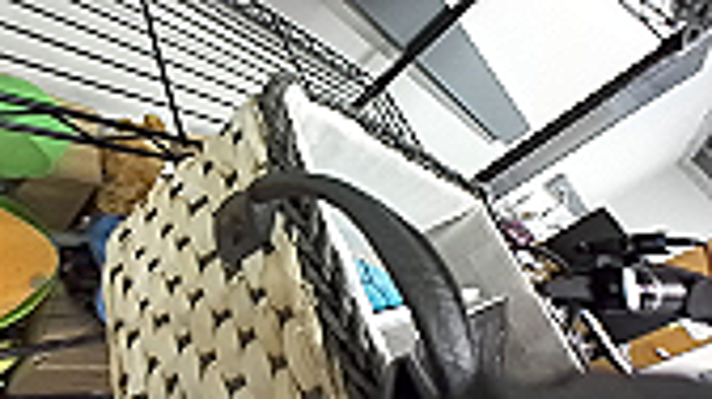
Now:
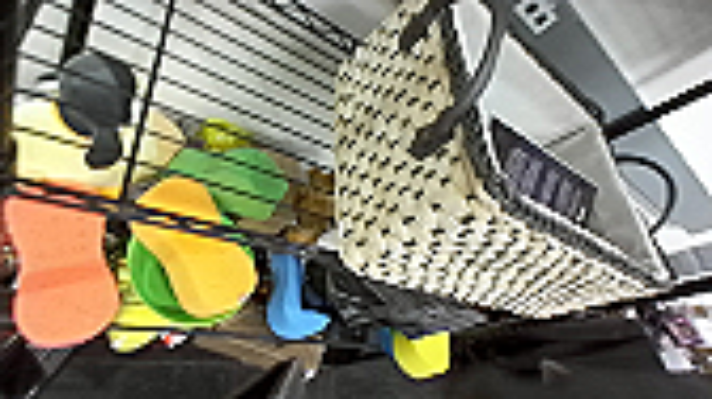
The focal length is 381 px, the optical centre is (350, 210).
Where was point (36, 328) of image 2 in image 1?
out of view
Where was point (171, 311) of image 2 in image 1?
out of view
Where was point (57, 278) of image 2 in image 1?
out of view
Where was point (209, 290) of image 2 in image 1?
out of view
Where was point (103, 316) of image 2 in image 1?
out of view
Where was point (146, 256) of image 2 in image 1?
out of view
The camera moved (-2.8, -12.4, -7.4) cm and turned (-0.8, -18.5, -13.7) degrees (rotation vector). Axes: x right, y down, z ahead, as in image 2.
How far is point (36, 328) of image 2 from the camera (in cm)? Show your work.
Match in image 1: out of view, so can't triangulate
Estimated depth: about 46.8 cm
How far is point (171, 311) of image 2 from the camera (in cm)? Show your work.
Match in image 1: out of view, so can't triangulate
Estimated depth: about 60.1 cm
